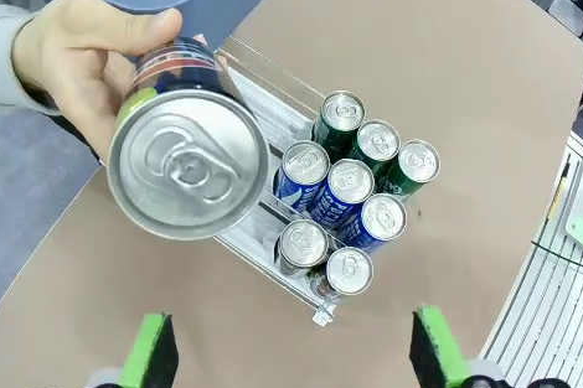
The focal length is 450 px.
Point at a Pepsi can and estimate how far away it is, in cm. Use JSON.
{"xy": [302, 172], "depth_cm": 47.8}
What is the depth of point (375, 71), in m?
0.696
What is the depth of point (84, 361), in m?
0.509
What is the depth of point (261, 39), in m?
0.689
